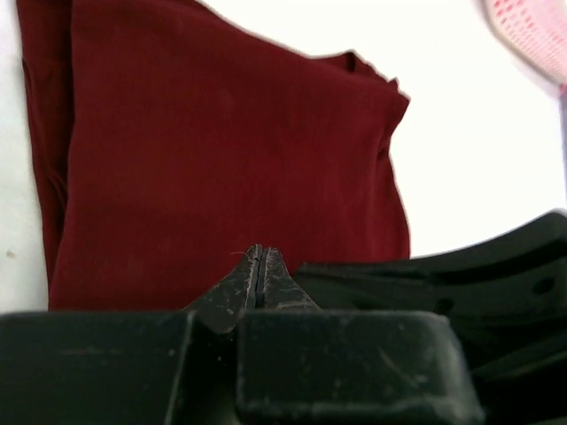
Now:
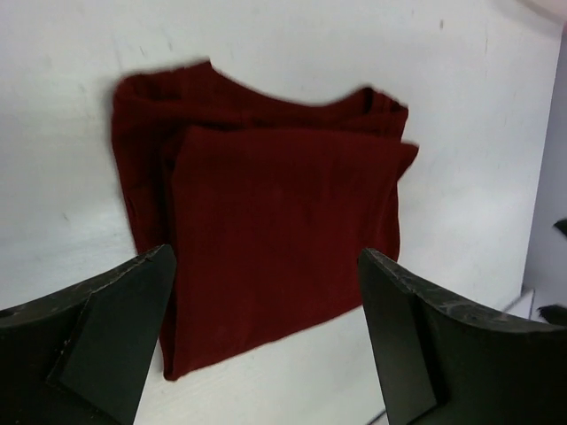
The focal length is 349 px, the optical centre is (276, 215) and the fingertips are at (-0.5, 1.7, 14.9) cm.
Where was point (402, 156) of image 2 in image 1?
[389, 105]
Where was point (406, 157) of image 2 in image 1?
[394, 109]
